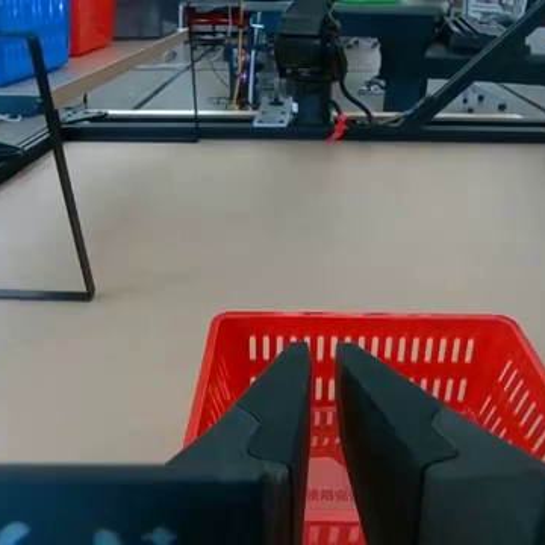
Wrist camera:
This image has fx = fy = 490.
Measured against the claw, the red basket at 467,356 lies right.
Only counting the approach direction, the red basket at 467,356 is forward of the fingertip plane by 13.1cm.
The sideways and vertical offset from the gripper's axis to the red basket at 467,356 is 8.8cm right and 7.2cm down.
